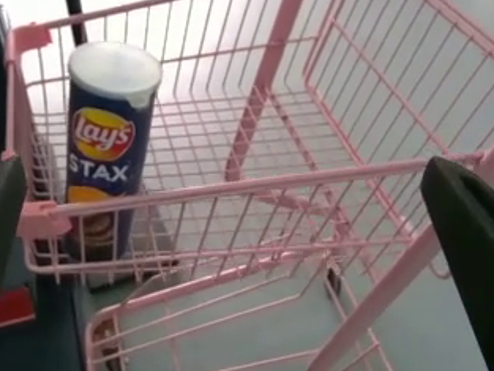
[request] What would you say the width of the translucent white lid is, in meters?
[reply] It's about 0.069 m across.
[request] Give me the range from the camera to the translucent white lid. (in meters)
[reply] I'd estimate 0.370 m.
